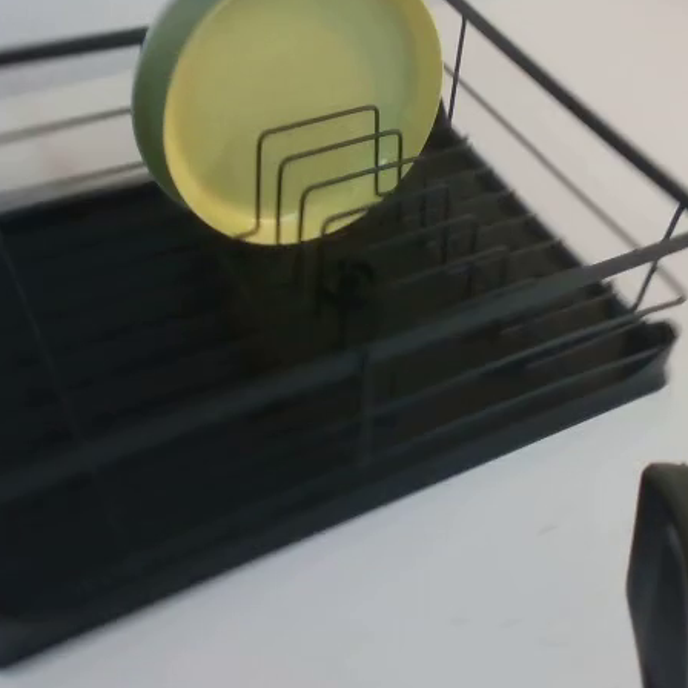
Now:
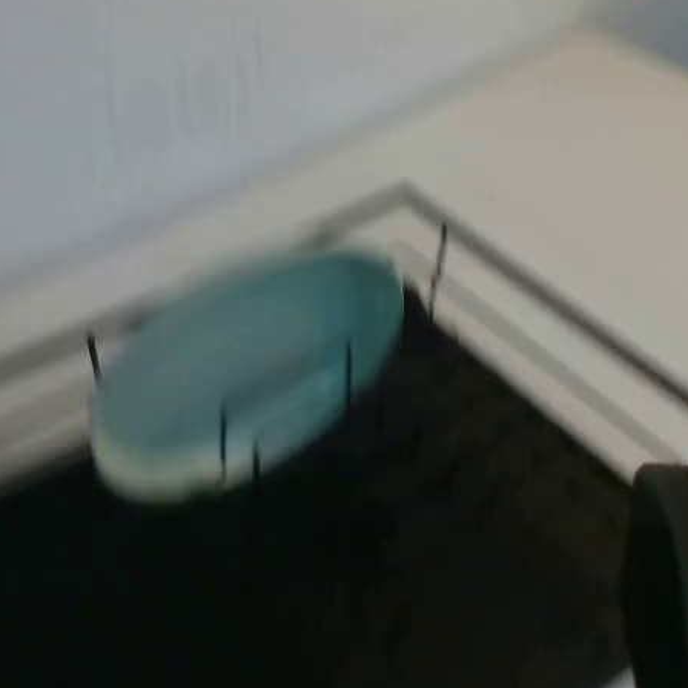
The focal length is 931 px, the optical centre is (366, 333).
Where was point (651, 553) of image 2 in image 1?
on the gripper
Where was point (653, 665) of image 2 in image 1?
on the gripper
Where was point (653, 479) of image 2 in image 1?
on the gripper
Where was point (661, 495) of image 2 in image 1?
on the gripper
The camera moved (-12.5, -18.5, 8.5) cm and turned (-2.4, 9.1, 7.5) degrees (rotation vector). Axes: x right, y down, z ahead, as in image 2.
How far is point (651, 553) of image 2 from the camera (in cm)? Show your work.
Match in image 1: it moves with the camera, so can't triangulate
Estimated depth ≈ 10.5 cm
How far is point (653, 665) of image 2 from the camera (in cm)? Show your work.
Match in image 1: it moves with the camera, so can't triangulate
Estimated depth ≈ 10.1 cm
